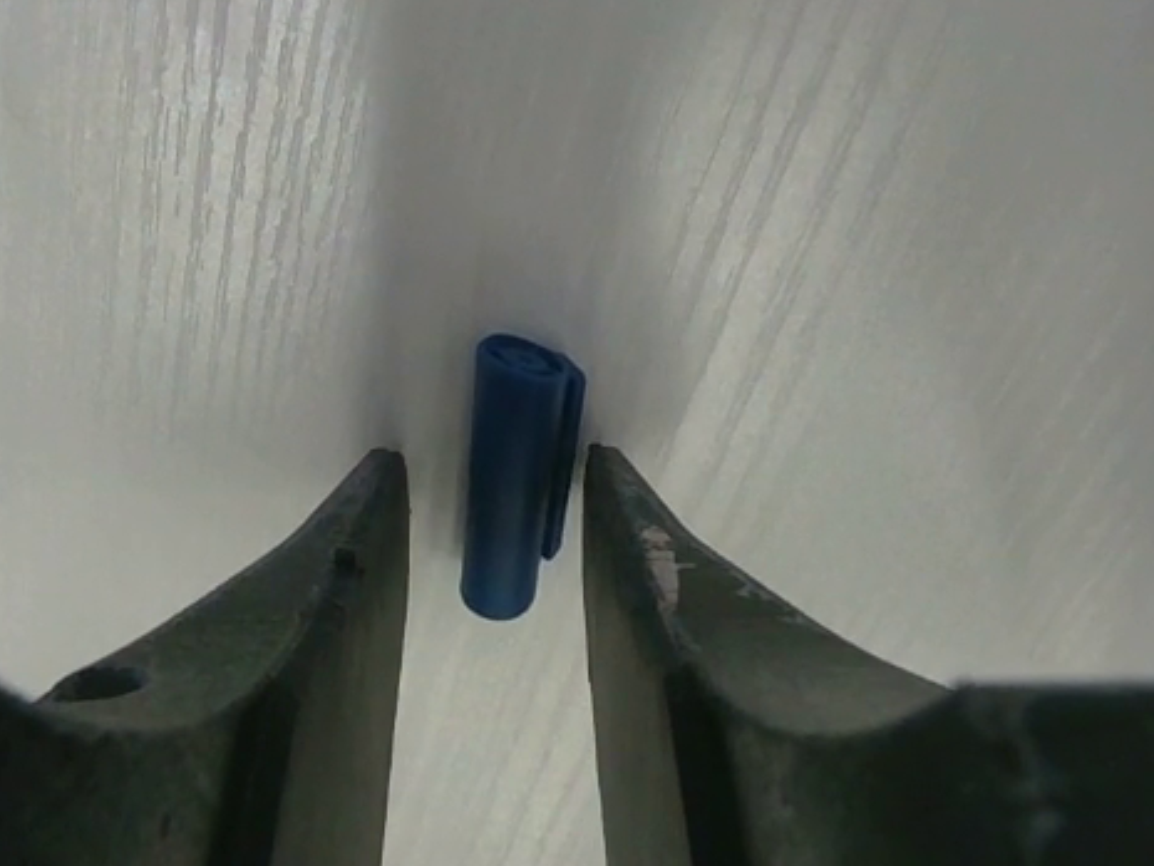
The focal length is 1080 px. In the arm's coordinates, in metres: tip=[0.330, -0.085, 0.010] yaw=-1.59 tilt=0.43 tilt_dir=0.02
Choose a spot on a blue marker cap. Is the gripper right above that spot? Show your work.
Blue marker cap: at (529, 378)
Spot straight below the gripper: (492, 472)
Gap right in the picture ≈ 0.006 m
Gap up in the picture ≈ 0.018 m
Picture right, in the arm's axes = (cos(yaw), sin(yaw)) = (cos(-1.59), sin(-1.59)) = (-0.019, -1.000)
Picture up, in the arm's axes = (-sin(yaw), cos(yaw)) = (1.000, -0.019)
Move = gap right × picture right + gap up × picture up = 0.006 × (-0.019, -1.000) + 0.018 × (1.000, -0.019) = (0.018, -0.006) m
New position = tip + move = (0.330, -0.085) + (0.018, -0.006) = (0.348, -0.091) m
Distance to move = √(0.018² + (-0.006)²) = 0.019 m
Lined up (within 0.02 m)? 0.019 < 0.02, so yes
